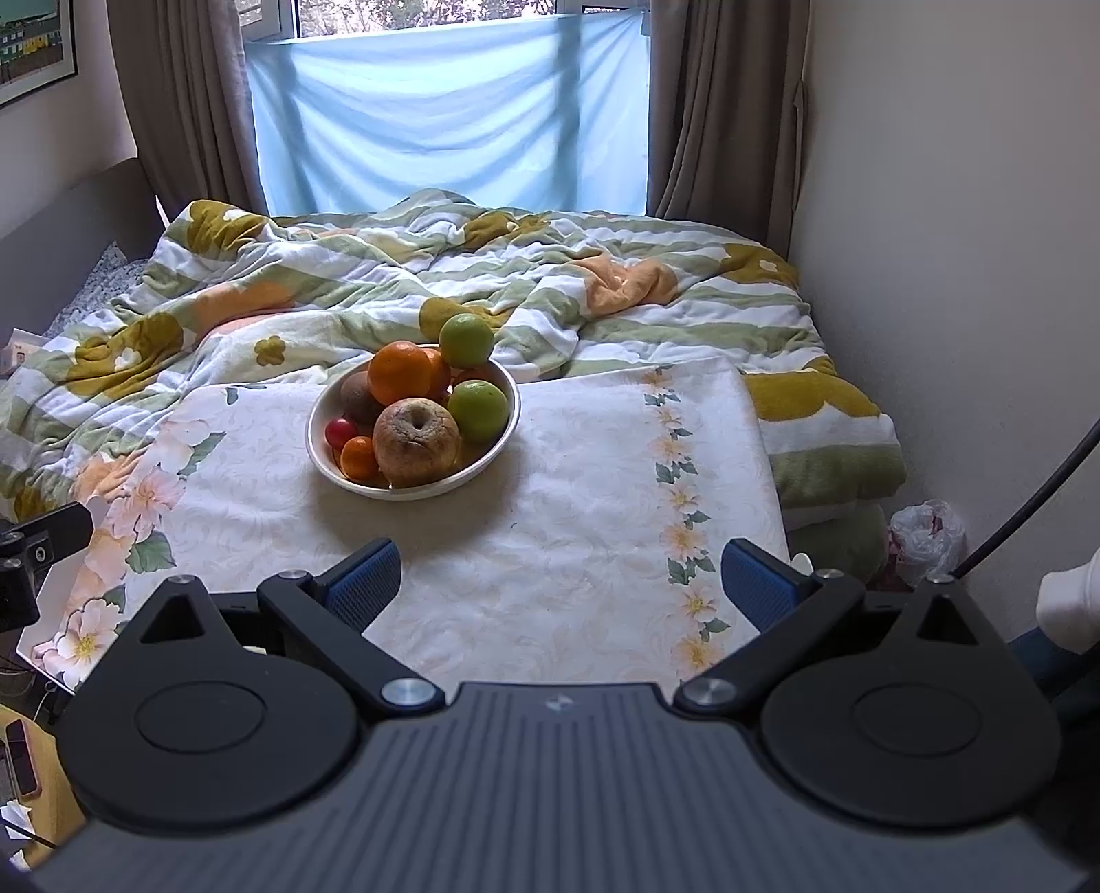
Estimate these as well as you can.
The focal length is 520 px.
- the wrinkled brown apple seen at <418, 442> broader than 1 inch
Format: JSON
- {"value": true}
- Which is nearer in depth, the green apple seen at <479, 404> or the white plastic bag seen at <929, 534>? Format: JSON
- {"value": "green apple"}
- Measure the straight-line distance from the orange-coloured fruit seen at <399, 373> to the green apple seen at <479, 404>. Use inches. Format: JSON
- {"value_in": 2.9}
